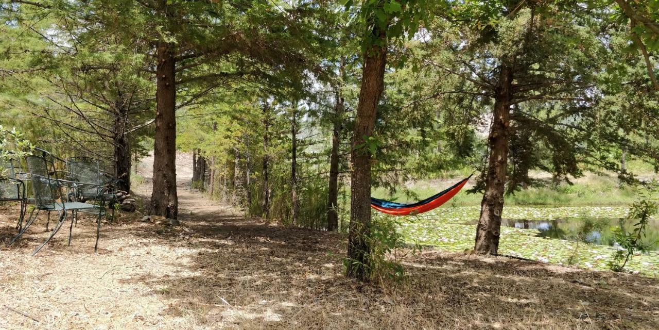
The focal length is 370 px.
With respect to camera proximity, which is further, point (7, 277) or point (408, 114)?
point (408, 114)

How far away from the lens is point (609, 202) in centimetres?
1496

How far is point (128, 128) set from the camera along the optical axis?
22.7 ft

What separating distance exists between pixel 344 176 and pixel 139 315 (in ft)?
18.8

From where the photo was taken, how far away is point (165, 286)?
252 centimetres

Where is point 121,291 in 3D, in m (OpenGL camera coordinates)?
(-1.34, -0.81, -2.36)

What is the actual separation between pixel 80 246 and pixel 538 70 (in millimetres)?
5503

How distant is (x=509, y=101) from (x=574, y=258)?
2787 millimetres

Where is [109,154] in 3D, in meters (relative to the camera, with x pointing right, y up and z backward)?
(-5.70, 0.26, -9.51)

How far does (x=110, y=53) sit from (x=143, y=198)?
8.06 metres

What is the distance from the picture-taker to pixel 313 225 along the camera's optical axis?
718 cm

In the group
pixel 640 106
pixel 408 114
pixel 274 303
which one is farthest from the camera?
pixel 408 114

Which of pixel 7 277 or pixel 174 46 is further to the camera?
pixel 174 46

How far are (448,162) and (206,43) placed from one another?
4602 millimetres

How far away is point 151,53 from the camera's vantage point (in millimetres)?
5301

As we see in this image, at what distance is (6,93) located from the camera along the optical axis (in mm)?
5531

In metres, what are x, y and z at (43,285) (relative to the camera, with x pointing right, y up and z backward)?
(-1.81, -0.76, -2.32)

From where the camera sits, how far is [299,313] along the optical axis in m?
2.16

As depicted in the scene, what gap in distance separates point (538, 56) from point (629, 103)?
106cm

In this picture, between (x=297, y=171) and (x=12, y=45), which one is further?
(x=297, y=171)

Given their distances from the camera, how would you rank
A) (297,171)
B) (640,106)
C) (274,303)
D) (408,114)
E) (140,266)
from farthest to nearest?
(297,171) → (408,114) → (640,106) → (140,266) → (274,303)

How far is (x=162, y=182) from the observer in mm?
5242

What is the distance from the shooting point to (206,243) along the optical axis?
4.12 metres
